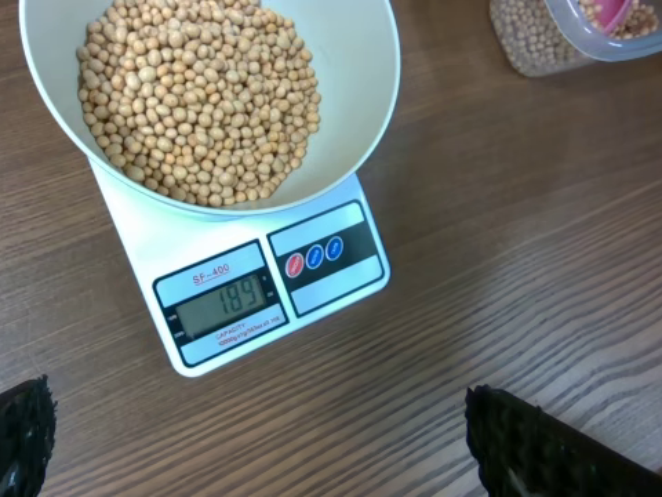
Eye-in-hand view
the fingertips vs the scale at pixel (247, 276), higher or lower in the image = lower
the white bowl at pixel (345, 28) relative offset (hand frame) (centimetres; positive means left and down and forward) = [-4.0, -7.3, 20.0]
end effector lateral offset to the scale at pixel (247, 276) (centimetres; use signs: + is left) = 1.4
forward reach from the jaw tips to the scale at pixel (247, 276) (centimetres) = 16.3
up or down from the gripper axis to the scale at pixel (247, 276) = down
